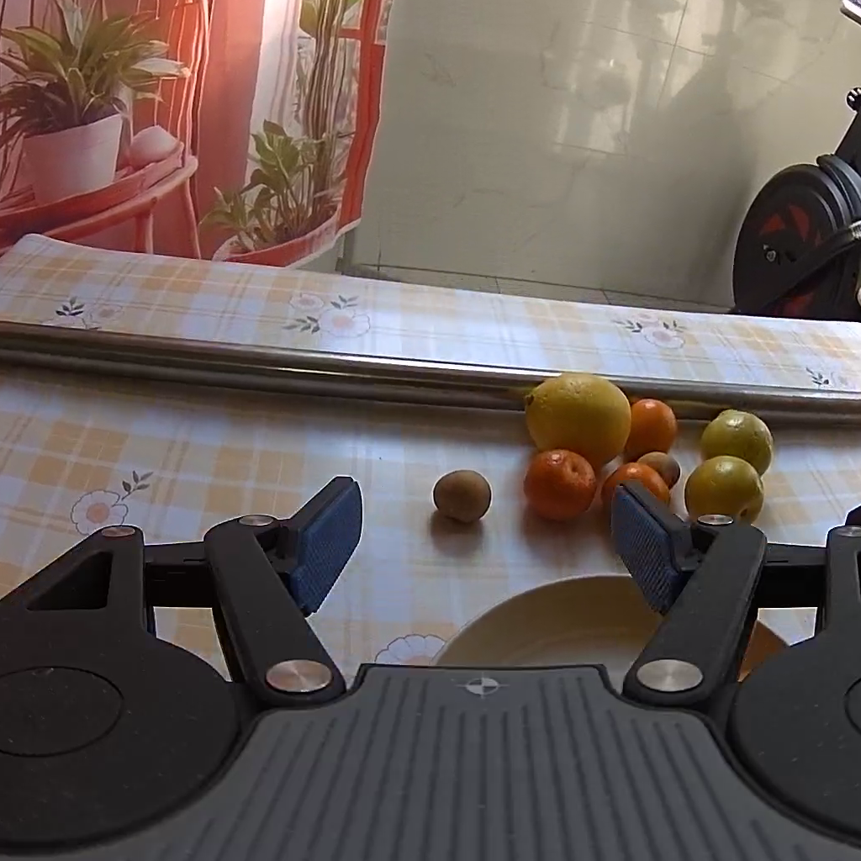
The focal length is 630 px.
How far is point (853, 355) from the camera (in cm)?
57.3
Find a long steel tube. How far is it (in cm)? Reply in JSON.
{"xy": [853, 409], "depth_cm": 44.4}
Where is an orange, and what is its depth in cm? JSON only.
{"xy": [558, 481], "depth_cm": 31.7}
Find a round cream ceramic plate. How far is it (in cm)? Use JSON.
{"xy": [572, 621], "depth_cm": 25.9}
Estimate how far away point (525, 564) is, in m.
0.302
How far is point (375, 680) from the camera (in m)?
0.059
